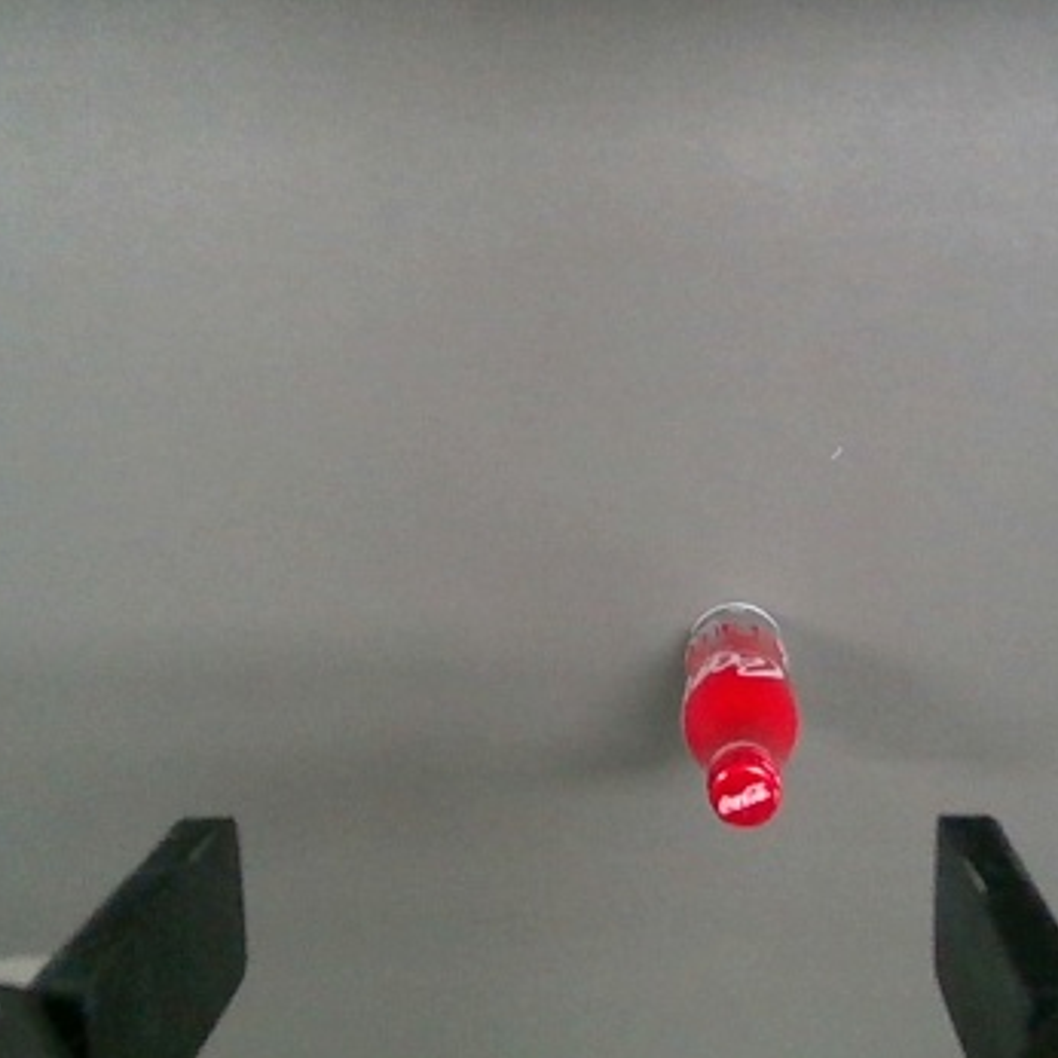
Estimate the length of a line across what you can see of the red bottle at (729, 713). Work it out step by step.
True span ≈ 5.3 cm
Edges: (683, 713), (796, 713)
Apparent span = 796 - 683 = 113 px
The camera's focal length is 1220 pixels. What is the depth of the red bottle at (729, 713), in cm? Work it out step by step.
Distance from the camera = focal length · true span / apparent span = 1220 · 5.3 / 113 = 57.2 cm
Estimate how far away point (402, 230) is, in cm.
60.9
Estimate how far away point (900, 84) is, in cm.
59.4
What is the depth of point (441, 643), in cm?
63.8
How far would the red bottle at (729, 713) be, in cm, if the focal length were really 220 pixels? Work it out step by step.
Distance from the camera = focal length · true span / apparent span = 220 · 5.3 / 113 = 10.3 cm
